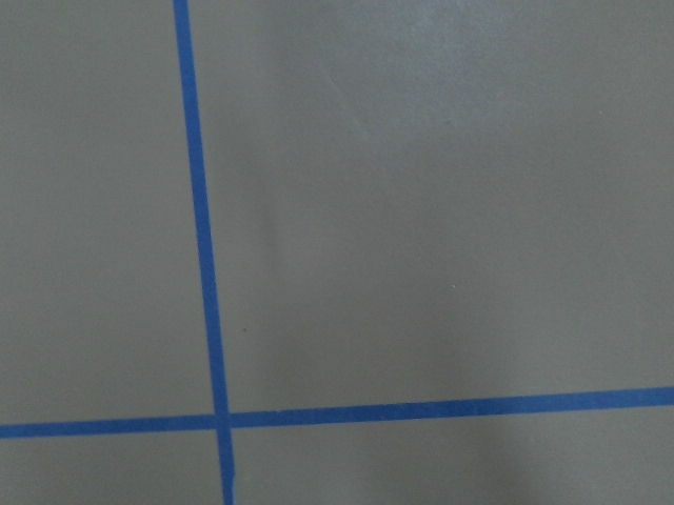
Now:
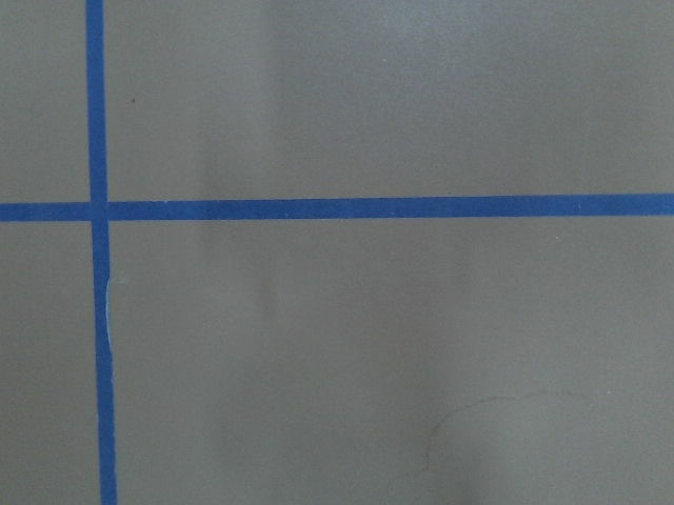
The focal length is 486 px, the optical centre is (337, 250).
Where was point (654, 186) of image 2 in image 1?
out of view
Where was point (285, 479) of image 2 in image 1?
out of view
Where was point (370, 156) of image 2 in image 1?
[414, 326]
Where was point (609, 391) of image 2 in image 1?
out of view
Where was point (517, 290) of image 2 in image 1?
[552, 445]
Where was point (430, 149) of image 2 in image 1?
[467, 321]
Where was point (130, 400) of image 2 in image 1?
out of view
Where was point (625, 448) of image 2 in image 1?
out of view
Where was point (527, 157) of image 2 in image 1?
[555, 328]
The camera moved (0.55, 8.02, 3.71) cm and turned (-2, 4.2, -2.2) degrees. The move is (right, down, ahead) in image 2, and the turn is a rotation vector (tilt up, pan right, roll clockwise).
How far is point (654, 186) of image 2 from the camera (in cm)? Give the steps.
Same point in image 1: out of view, so can't triangulate
Depth by eye ≈ 22.6 cm
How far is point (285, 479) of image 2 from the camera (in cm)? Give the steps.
Same point in image 1: out of view, so can't triangulate
Depth by eye ≈ 25.5 cm
